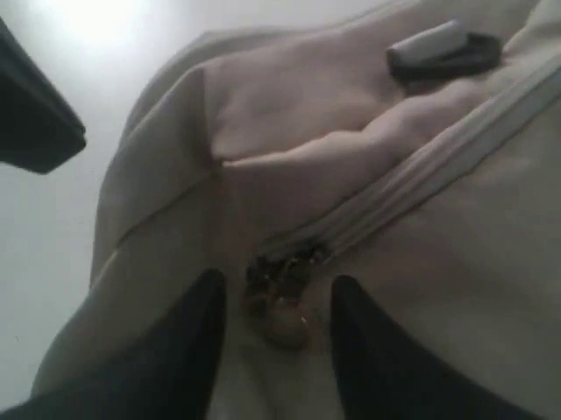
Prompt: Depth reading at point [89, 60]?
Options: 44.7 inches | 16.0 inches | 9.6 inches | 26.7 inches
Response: 16.0 inches

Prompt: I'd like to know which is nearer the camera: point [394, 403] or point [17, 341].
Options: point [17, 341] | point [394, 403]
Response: point [394, 403]

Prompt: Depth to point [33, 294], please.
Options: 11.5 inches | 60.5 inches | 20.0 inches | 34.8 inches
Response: 11.5 inches

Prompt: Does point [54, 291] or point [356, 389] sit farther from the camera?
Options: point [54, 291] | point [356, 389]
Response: point [54, 291]

